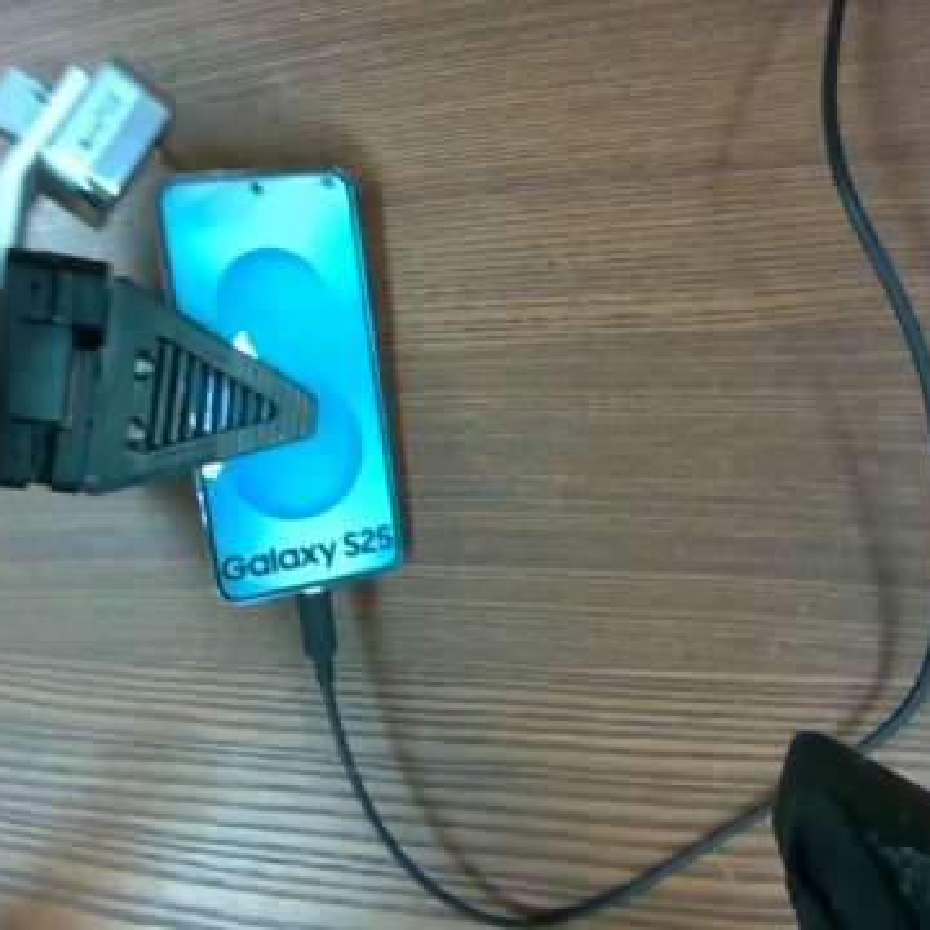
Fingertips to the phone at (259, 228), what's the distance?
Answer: 232 mm
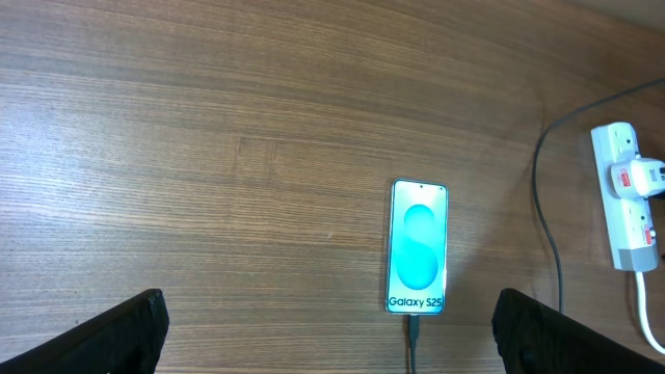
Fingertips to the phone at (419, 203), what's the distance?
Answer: 305 mm
